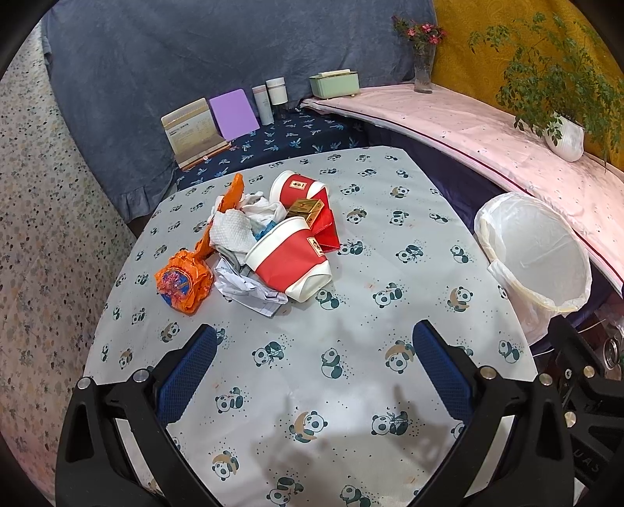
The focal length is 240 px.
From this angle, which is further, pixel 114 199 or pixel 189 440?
pixel 114 199

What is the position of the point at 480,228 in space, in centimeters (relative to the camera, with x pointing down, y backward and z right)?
(-3.7, -29.5, 25.1)

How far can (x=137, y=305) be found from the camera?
0.326 metres

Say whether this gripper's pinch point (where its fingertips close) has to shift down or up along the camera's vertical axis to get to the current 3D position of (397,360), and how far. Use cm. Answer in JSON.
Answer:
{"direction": "down", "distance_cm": 7.3}

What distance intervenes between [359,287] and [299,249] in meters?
0.085

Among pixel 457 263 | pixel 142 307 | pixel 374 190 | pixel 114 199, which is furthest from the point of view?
pixel 114 199

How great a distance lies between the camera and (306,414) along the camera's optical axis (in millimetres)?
195

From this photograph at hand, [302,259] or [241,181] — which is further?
[241,181]

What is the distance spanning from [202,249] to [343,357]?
0.836 ft

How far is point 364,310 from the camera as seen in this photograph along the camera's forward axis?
0.865 feet

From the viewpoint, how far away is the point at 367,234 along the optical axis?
340mm

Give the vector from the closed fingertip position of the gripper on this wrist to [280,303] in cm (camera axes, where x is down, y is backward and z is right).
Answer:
(2.1, -13.1, -3.6)

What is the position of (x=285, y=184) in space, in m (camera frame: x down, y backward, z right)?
(-0.119, -0.399, -0.047)

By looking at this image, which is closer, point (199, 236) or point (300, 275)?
point (300, 275)

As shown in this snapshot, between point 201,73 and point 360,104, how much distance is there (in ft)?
2.144

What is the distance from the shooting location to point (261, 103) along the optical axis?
2.900 feet

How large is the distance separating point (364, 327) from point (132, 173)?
39.40 inches

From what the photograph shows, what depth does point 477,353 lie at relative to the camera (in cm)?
19.5

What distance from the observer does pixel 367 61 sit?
893 mm

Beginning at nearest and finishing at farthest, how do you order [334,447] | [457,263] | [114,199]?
[334,447]
[457,263]
[114,199]

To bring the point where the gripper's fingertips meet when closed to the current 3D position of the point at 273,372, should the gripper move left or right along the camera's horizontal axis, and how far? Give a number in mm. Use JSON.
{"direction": "left", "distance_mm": 42}

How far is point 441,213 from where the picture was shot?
348 mm

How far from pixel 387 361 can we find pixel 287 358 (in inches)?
4.14

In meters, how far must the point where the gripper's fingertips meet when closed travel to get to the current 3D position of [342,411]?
0.133

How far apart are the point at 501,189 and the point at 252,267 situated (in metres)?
0.593

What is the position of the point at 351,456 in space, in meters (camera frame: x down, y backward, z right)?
(0.185, -0.158, 0.035)

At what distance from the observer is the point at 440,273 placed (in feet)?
0.893
